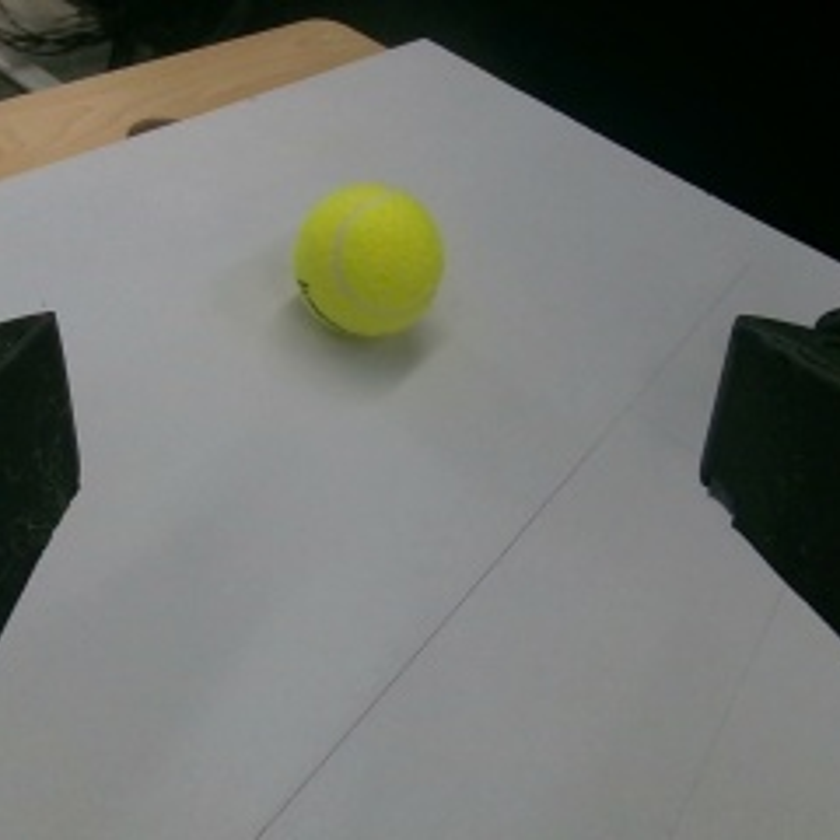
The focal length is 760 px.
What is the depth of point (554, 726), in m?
0.24
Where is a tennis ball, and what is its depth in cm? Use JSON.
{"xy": [365, 257], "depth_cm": 30.6}
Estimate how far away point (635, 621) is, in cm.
27.9
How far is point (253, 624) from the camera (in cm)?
24.7
